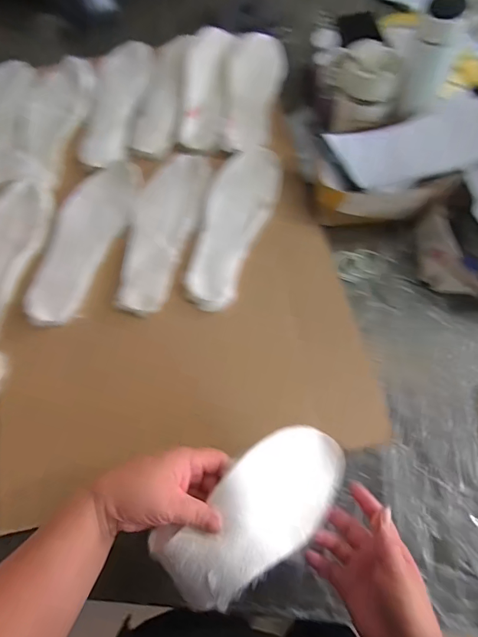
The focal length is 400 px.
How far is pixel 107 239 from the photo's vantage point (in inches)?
23.73

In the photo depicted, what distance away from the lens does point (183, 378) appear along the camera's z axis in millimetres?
582

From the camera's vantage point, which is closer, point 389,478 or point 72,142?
point 389,478

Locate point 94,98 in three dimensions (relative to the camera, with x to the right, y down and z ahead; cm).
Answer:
(-25.2, -38.4, 69.6)

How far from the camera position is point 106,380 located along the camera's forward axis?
1.770ft

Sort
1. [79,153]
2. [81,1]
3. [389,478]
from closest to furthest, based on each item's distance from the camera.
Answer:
[389,478] < [79,153] < [81,1]

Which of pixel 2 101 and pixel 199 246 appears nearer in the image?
pixel 199 246

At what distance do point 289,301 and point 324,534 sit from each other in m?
0.320

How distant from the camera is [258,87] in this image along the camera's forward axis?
703mm

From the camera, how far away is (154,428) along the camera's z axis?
555mm

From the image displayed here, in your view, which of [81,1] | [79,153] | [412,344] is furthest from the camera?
[81,1]

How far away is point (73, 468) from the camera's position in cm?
49.8

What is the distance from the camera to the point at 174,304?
58.0 cm

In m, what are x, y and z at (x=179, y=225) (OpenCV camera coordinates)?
(-0.090, -0.143, 0.608)

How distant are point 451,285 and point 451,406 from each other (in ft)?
0.553

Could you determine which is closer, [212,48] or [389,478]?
[389,478]

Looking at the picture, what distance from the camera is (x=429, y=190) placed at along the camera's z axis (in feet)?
1.866

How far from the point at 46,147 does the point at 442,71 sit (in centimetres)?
61.0

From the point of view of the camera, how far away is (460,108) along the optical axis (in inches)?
22.13

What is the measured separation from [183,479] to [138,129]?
1.886ft

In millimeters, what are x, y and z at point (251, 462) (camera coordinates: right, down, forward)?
(12, 138, 382)

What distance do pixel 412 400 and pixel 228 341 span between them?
0.885 feet

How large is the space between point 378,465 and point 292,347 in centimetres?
20.0
